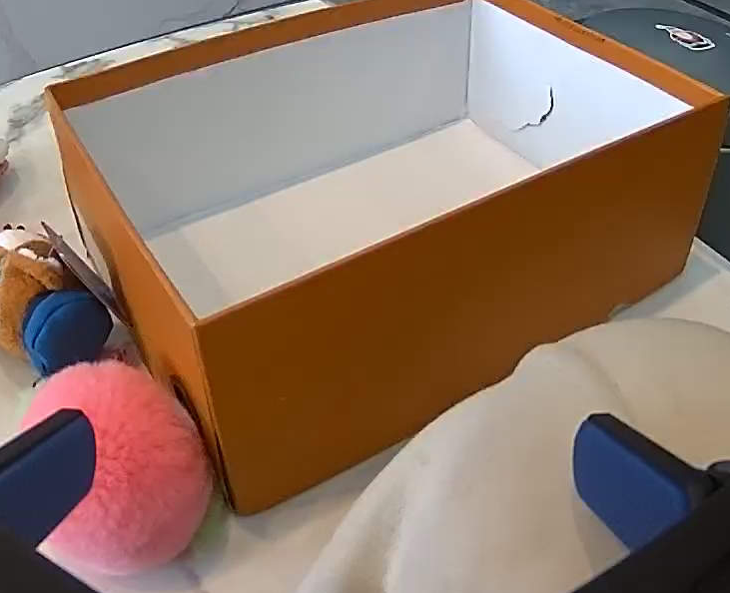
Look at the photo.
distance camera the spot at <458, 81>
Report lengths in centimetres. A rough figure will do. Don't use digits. fifty-one centimetres
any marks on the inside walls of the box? Yes, there's a dark curved tear or crease on the right-hand inner wall.
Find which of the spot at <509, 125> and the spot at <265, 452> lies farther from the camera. the spot at <509, 125>
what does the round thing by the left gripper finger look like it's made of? It looks like soft, fluffy faux fur.
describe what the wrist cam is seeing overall An open, empty box, orange-brown outside and white inside, sits on a light surface with grey veining. A fluffy pink ball and a brown plush toy with a blue part are on the left, and a cream soft-looking item is in front on the right. Two blue gripper fingers show at the lower edges.
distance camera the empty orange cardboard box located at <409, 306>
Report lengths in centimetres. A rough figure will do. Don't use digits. twenty-eight centimetres
